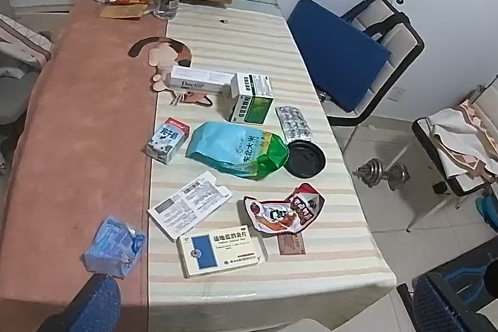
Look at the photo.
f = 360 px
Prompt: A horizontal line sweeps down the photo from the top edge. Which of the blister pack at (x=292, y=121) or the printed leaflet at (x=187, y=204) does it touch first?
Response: the blister pack

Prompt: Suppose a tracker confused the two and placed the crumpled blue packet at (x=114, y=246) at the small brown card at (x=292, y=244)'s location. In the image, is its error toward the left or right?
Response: right

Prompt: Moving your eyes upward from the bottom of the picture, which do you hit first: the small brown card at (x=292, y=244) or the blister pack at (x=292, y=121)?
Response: the small brown card

